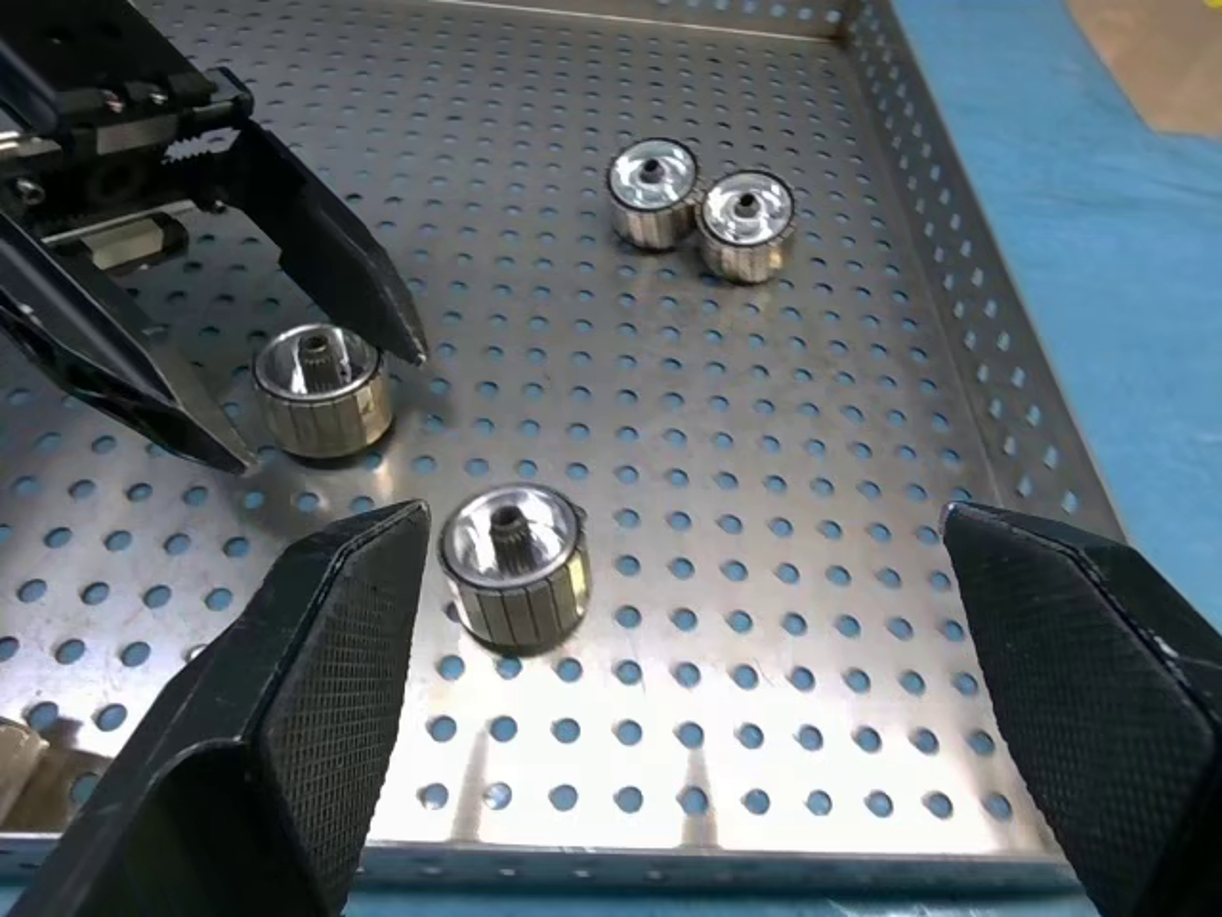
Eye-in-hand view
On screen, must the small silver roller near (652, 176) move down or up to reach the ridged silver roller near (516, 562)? down
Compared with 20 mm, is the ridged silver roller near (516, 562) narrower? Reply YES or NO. NO
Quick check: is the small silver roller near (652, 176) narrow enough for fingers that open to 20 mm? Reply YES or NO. NO
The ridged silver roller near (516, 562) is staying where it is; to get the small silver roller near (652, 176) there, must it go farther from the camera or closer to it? closer
